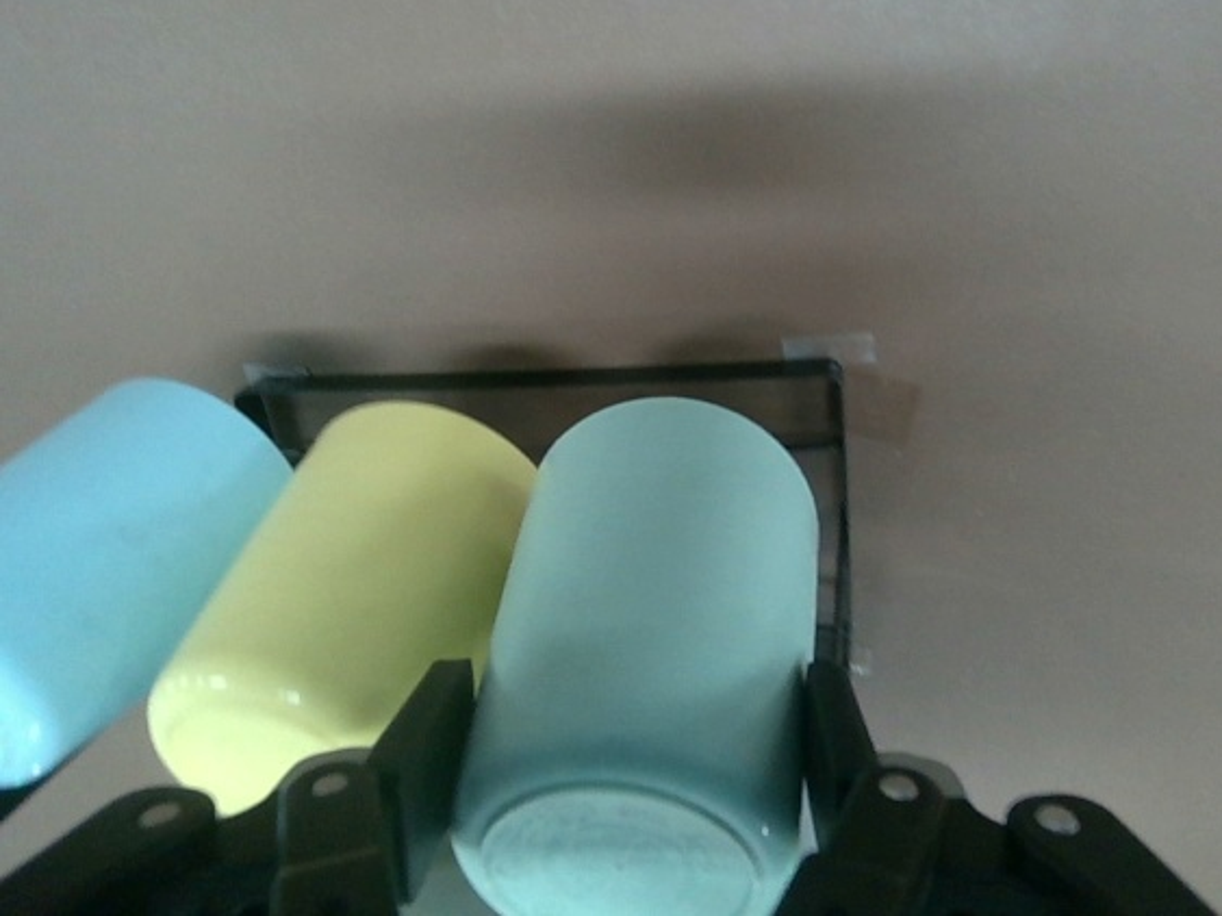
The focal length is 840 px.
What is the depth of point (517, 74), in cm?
26.1
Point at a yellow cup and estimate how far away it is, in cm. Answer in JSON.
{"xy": [350, 593], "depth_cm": 17.3}
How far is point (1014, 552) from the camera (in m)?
0.303
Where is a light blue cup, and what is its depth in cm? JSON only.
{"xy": [109, 550], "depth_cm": 19.3}
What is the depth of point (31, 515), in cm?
19.0
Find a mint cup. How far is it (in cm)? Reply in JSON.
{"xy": [641, 569], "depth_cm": 15.1}
